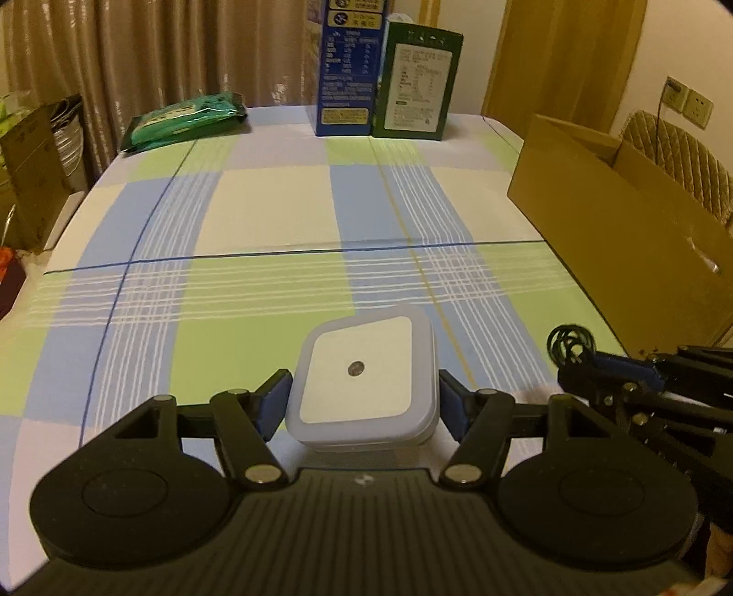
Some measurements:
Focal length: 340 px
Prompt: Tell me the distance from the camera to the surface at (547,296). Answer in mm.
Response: 310 millimeters

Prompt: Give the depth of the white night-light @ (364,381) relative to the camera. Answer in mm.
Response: 130 millimeters

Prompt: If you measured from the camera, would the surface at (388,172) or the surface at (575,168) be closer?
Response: The surface at (575,168)

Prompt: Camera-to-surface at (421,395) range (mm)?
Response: 118 millimeters

